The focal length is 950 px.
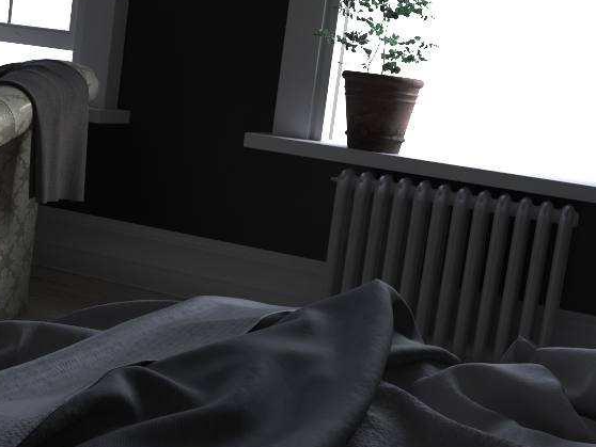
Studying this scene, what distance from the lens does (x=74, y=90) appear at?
149 inches

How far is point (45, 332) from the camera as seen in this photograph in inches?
64.7

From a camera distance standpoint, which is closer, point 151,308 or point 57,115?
point 151,308

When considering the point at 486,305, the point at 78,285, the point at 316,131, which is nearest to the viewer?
the point at 486,305

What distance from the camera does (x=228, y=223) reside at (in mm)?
4792

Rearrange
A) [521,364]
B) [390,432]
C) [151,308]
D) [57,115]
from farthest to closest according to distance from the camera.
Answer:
[57,115], [151,308], [521,364], [390,432]

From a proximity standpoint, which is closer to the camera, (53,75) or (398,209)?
(53,75)

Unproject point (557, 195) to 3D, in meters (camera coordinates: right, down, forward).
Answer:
(1.07, -0.12, 3.95)

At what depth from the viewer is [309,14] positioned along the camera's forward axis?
4396 mm

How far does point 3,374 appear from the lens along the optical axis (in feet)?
4.46

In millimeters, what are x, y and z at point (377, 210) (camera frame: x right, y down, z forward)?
(345, -56, 4122)

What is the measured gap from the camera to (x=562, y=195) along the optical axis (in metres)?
3.94

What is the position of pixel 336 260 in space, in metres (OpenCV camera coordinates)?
(0.17, 0.17, 4.24)

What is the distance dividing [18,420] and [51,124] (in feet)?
8.66

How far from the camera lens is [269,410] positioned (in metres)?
1.34

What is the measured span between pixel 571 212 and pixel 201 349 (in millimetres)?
2749

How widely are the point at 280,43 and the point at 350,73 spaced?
577 millimetres

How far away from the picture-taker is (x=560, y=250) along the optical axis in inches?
152

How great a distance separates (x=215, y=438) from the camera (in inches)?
48.6

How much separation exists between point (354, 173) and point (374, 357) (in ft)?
9.14

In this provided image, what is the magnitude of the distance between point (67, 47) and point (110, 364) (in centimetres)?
371

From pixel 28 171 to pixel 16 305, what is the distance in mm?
594

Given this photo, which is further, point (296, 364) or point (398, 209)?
point (398, 209)
